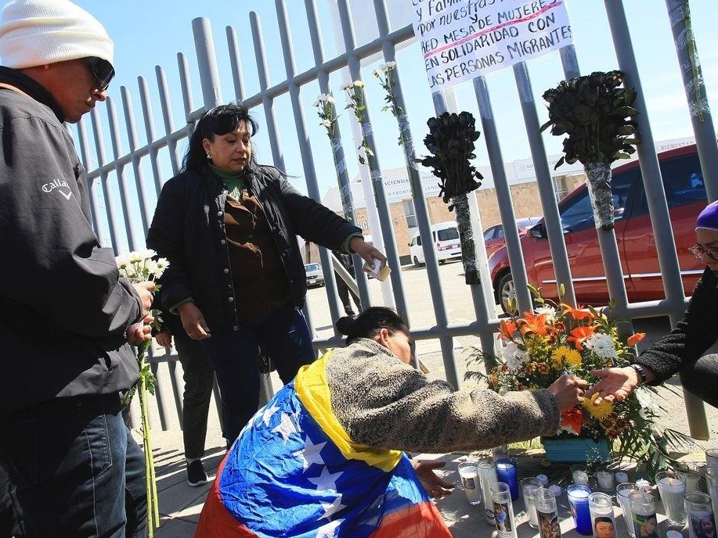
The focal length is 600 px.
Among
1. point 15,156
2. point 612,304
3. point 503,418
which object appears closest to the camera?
point 15,156

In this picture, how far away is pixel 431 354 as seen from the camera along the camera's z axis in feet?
21.9

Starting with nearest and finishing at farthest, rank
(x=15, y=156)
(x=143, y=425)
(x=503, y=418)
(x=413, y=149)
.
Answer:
(x=15, y=156) → (x=503, y=418) → (x=143, y=425) → (x=413, y=149)

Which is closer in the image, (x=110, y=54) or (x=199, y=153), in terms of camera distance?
(x=110, y=54)

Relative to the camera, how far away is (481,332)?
10.6 ft

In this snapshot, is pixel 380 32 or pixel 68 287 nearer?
pixel 68 287

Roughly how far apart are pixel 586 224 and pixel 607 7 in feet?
9.95

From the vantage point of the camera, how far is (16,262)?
1302mm

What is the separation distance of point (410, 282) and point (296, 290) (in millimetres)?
15161

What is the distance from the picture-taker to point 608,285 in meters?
2.86

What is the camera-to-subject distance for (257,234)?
9.87 feet

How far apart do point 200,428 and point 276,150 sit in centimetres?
188

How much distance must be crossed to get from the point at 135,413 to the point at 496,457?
3.63 m

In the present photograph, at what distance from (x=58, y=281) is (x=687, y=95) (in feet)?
8.35

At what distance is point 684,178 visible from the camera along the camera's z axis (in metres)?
4.72

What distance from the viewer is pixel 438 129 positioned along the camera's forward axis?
3.15 meters

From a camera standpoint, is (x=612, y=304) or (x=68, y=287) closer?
(x=68, y=287)

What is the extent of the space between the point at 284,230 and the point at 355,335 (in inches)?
43.4

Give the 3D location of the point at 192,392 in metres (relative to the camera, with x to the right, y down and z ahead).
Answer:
(-0.99, 0.73, 3.52)

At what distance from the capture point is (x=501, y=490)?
2219 millimetres

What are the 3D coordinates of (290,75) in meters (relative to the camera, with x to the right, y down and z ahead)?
(-0.45, -1.27, 3.91)

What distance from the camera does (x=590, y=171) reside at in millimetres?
2720

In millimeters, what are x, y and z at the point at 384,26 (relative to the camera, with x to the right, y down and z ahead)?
(142, -1381, 3402)
